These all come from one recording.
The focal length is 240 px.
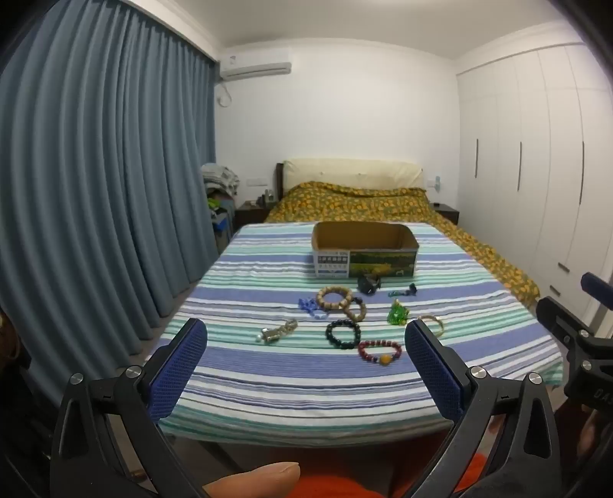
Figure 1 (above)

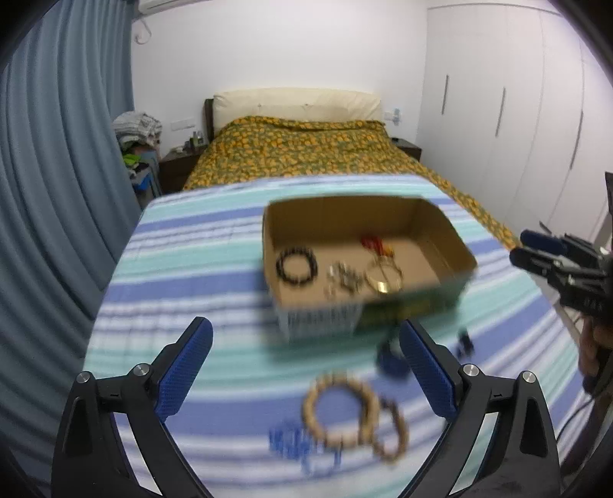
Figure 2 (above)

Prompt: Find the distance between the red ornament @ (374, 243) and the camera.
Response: 43 cm

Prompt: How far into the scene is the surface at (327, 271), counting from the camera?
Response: 37 cm

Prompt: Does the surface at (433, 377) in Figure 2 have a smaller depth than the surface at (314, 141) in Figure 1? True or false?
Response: True

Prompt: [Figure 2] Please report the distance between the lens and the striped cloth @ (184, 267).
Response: 38 cm

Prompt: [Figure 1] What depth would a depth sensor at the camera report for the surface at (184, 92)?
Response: 155 cm

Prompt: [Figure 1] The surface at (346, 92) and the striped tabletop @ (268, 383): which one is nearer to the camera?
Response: The striped tabletop @ (268, 383)

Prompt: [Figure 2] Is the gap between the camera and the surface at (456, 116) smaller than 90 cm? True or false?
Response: False

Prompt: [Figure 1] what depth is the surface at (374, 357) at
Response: 36 cm

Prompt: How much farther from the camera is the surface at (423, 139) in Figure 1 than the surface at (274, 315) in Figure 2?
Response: 210 cm

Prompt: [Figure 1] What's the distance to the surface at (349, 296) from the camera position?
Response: 50 cm

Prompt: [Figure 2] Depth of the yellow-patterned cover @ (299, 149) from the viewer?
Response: 175 cm

